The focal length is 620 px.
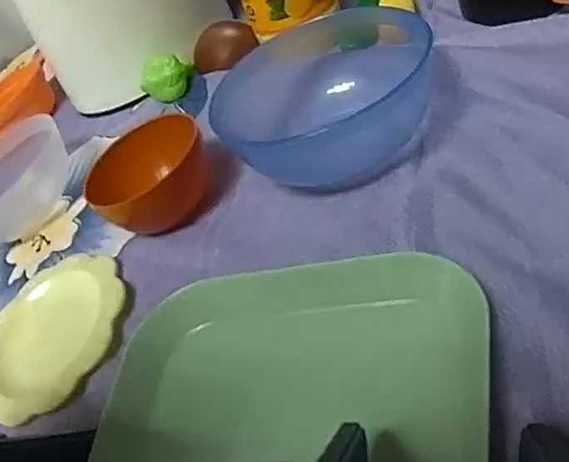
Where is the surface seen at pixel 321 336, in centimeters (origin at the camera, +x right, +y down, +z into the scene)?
(1.1, 3.3, 19.3)

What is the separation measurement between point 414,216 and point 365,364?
0.081m

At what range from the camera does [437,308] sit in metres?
0.181

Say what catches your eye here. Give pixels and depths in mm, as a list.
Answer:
- green square plate [294,357]: 192 mm
- pale yellow scalloped plate [50,345]: 281 mm

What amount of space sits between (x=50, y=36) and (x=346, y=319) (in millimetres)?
342

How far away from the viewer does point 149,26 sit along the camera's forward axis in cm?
40.8

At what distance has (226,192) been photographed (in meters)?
0.305

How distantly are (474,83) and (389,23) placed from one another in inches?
1.99

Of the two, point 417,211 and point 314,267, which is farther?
point 417,211

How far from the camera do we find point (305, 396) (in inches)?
7.09

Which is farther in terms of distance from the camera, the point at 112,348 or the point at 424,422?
the point at 112,348

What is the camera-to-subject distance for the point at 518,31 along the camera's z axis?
0.299 m

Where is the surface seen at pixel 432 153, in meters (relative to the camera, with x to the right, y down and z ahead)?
(0.063, -0.034, 0.261)

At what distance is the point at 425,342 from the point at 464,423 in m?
0.029

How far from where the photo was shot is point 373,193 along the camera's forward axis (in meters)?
0.258

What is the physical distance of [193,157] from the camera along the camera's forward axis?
284mm

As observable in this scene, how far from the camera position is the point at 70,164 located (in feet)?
1.356

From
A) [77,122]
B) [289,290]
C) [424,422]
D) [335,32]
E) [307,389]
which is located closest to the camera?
[424,422]
